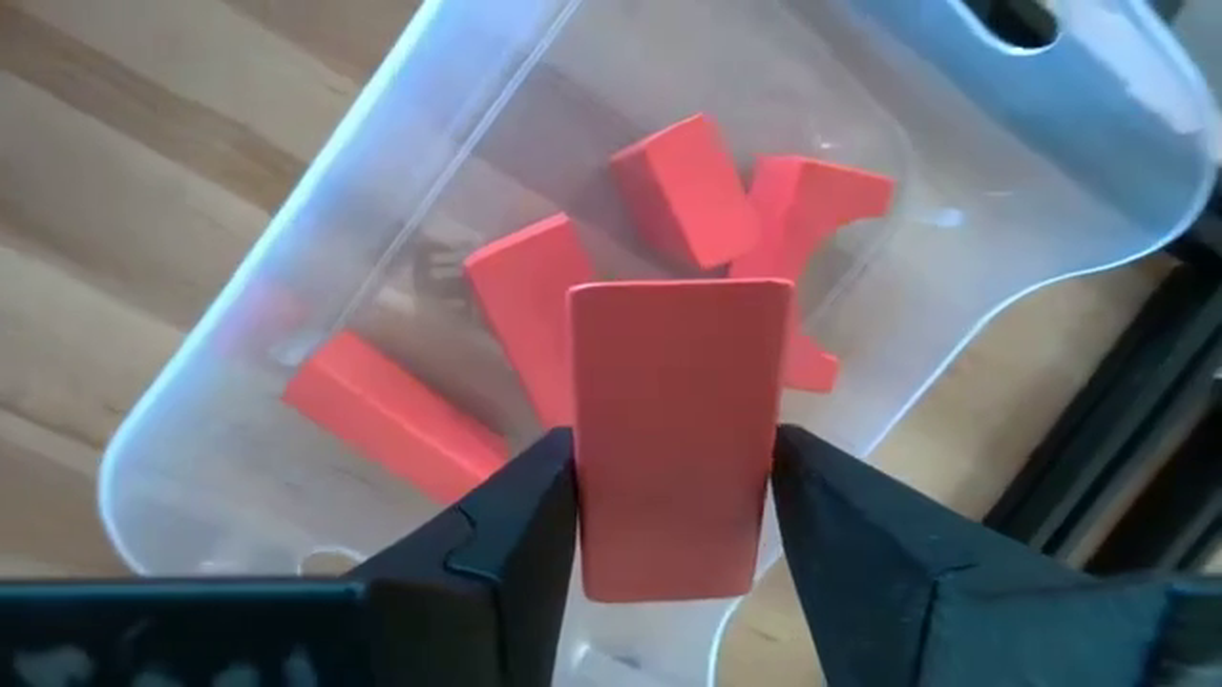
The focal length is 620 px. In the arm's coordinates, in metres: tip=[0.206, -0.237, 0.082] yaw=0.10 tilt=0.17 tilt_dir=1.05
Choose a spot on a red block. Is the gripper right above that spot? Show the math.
Red block: at (680, 430)
Spot straight below the gripper: (682, 450)
Offset right in the image ~ -0.003 m
Offset up in the image ~ 0.010 m
Image right, in the arm's axes = (cos(yaw), sin(yaw)) = (cos(0.10), sin(0.10)) = (0.995, 0.100)
Image up, in the arm's axes = (-sin(yaw), cos(yaw)) = (-0.100, 0.995)
Move = offset right * image right + offset up * image up = -0.003 * (0.995, 0.100) + 0.010 * (-0.100, 0.995) = (-0.004, 0.010) m
Goal = tip + move = (0.206, -0.237) + (-0.004, 0.010) = (0.202, -0.227) m
Distance to move = sqrt((-0.004)**2 + 0.010**2) = 0.011 m
Lined up (within 0.02 m)? 0.011 < 0.02, so yes
